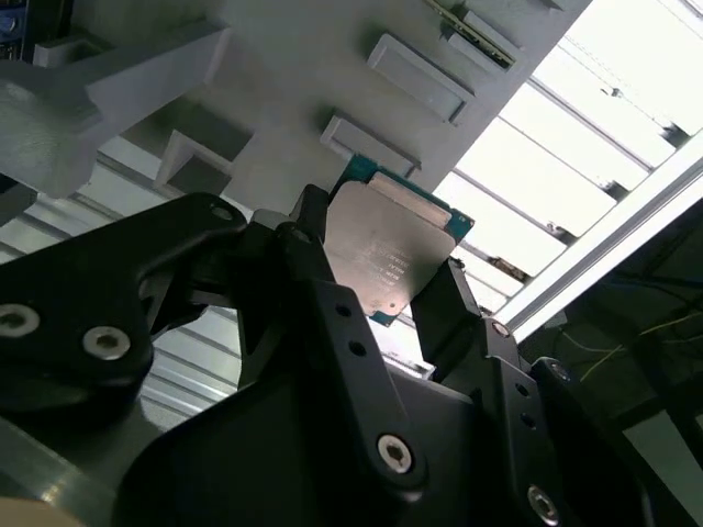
Find out if point (542,259) is farther than 20 cm from the camera Yep
How far apart are point (176,169) and point (592,344) in real space, point to point? No need to be exact. Reply in plain English. Around 149 cm, point to point.
If you measured straight from point (562,282) to point (476,402) with a ruler, what would you get? No need to be exact. Reply in plain English. Roughly 24 cm.
